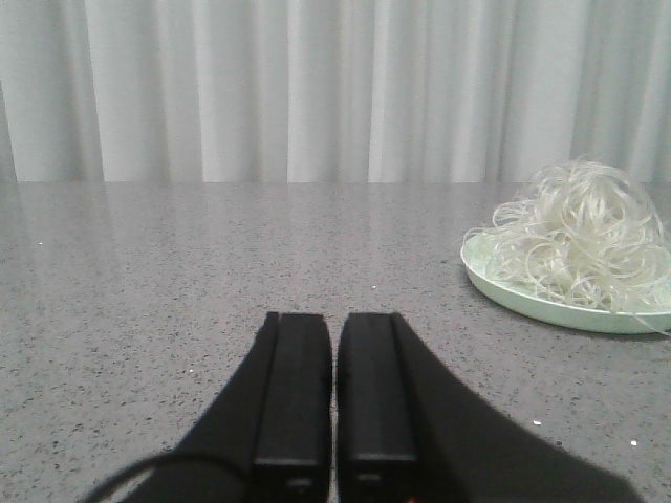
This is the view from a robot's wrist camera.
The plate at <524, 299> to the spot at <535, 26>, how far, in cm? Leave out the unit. 54.2
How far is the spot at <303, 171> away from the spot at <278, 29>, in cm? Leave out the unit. 20.8
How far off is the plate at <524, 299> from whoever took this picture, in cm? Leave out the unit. 35.4
